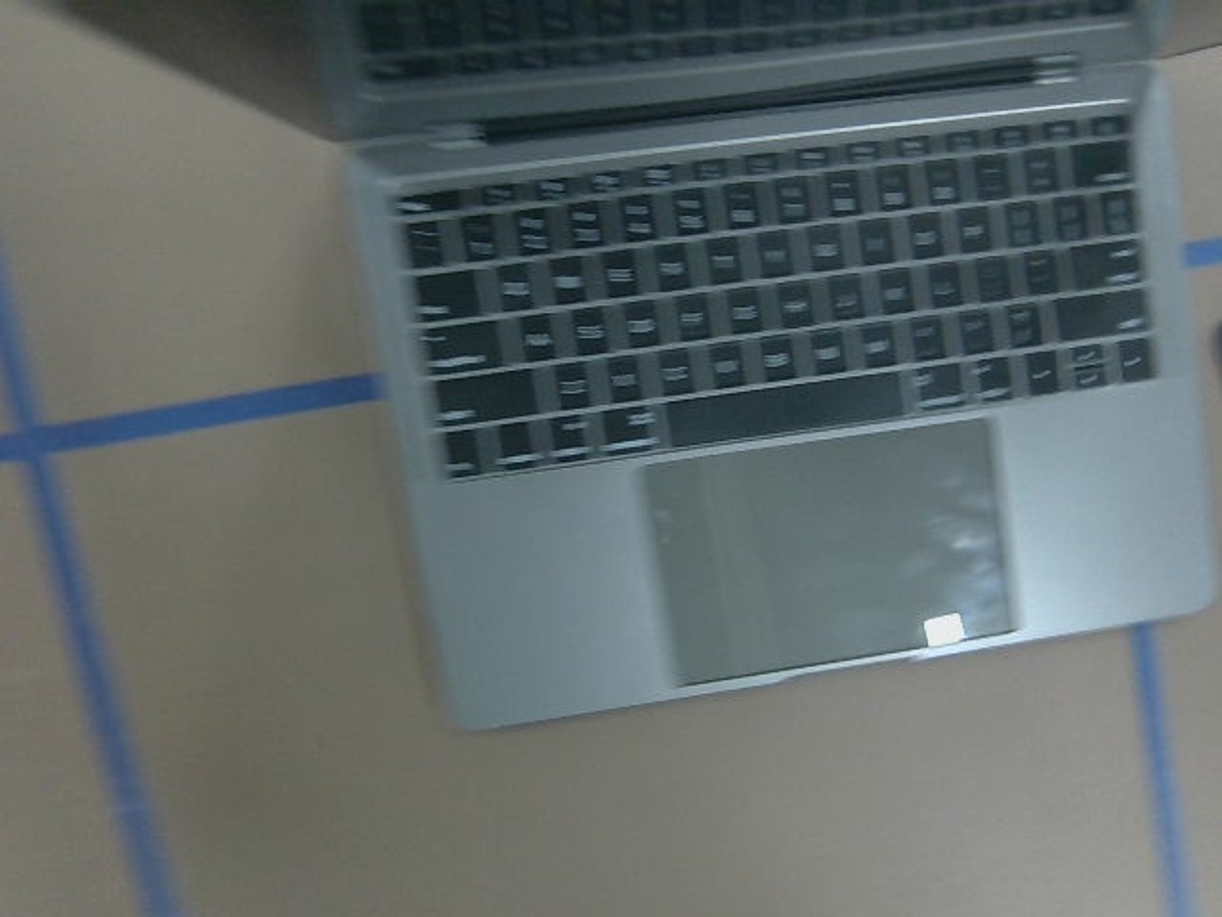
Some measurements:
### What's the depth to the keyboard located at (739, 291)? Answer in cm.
30.9 centimetres

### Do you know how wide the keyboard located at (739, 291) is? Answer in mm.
101 millimetres

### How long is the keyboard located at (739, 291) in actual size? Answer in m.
0.259 metres

